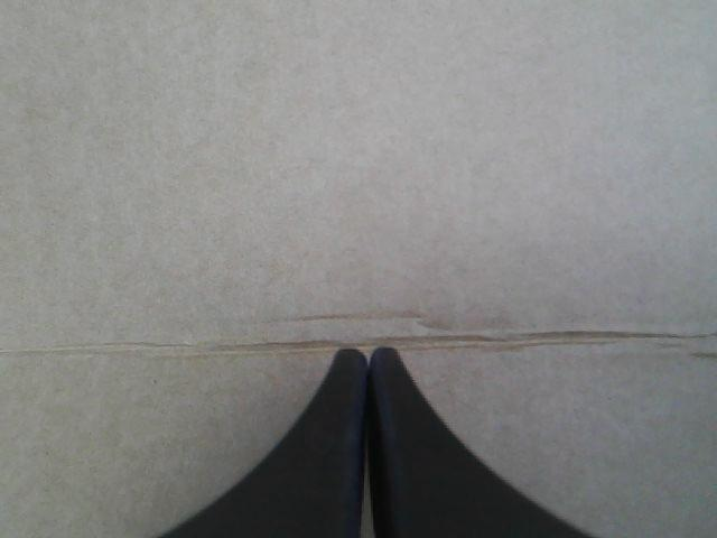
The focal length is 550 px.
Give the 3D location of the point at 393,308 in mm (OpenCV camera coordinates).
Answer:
(10, 18, 150)

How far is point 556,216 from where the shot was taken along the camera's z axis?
0.460ft

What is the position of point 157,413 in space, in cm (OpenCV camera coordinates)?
(-5.9, 5.1, 16.6)

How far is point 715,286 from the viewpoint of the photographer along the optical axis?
5.15 inches

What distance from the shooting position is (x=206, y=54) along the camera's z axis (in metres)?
0.167

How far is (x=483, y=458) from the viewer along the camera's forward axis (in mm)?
142

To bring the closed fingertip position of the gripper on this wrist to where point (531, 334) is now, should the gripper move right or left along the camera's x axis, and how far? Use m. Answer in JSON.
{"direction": "right", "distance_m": 0.043}

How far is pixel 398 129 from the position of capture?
15.1cm

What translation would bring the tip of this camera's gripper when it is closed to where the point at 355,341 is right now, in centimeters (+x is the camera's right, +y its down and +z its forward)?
(-0.2, -0.5, 3.0)

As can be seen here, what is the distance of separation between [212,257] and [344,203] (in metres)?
0.043

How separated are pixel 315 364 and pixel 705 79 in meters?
0.121

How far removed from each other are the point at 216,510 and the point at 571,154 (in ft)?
0.380

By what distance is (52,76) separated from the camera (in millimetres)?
181

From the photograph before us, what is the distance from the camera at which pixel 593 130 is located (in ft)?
0.455

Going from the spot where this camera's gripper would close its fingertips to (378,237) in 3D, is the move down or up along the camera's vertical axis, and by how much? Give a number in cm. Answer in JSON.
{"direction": "up", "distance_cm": 3.4}

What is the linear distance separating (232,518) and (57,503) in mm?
144

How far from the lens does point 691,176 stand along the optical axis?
0.436 ft

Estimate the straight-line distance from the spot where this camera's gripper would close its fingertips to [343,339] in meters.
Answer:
0.032

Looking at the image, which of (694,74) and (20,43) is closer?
(694,74)

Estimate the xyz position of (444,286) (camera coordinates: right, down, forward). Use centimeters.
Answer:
(2.3, 1.2, 14.7)

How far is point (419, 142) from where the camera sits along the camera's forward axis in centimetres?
15.0

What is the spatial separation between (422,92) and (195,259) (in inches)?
3.22
